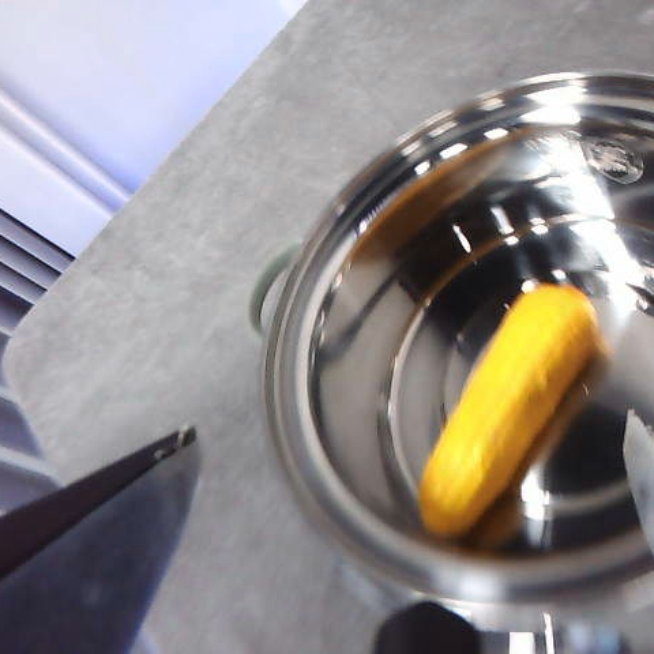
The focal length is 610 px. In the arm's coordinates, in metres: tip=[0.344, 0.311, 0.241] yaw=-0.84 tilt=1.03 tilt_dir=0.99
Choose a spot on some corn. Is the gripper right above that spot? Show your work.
Corn: pixel (510, 406)
Going straight down, the gripper lands at: (524, 552)
Gap right in the image ≈ -0.009 m
Gap up in the image ≈ 0.074 m
Image right, in the arm's axes = (cos(yaw), sin(yaw)) = (cos(-0.84), sin(-0.84)) = (0.667, -0.745)
Image up, in the arm's axes = (-sin(yaw), cos(yaw)) = (0.745, 0.667)
Move = gap right × image right + gap up × image up = -0.009 × (0.667, -0.745) + 0.074 × (0.745, 0.667) = (0.049, 0.056) m
Goal = tip + move = (0.344, 0.311) + (0.049, 0.056) = (0.393, 0.367) m
Length of the move = √(0.049² + 0.056²) = 0.074 m
Lined up (within 0.02 m)? 0.074 ≥ 0.02, so no
